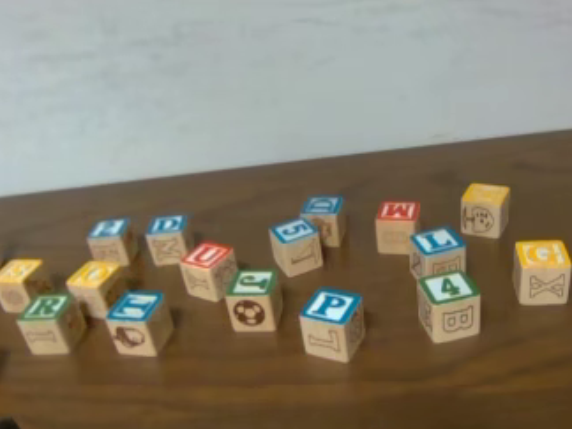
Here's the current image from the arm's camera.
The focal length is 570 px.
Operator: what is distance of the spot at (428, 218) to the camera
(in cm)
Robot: Roughly 47.9 cm.
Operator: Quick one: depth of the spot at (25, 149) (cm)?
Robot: The camera is 63.8 cm from the spot at (25, 149).
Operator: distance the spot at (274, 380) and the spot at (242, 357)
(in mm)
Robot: 31 mm
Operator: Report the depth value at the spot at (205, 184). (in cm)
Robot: Close to 60.7 cm.
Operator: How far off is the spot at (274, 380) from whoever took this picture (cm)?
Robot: The depth is 34.0 cm.
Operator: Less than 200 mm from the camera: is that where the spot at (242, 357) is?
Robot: No
